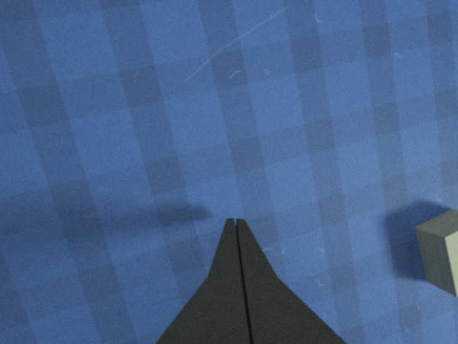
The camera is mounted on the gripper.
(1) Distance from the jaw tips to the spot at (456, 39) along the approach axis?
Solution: Around 61 millimetres
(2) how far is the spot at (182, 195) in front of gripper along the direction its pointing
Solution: Around 7 millimetres
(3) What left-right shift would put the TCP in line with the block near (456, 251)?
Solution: Right by 96 millimetres
